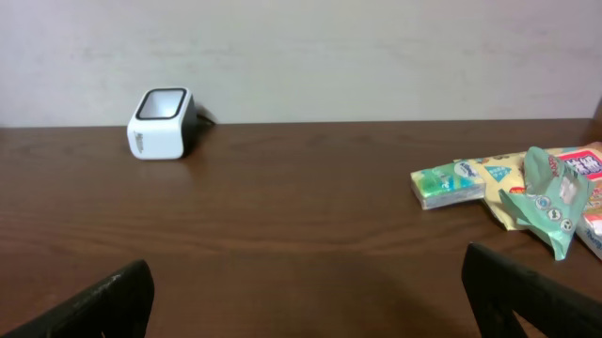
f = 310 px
Question: Report the longest visible dimension of the small green-and-white box at (451, 183). No need to be exact.
Answer: 8 cm.

Question: Give me the direct distance from the crumpled green packet at (547, 201) to the small green-and-white box at (451, 183). No need to be exact.
Answer: 9 cm.

Question: How wide is the small green-and-white box at (451, 183) from the gripper's point of view? No need to be exact.
Answer: 5 cm.

Question: the depth at the crumpled green packet at (547, 201)? No need to be exact.
Answer: 32 cm.

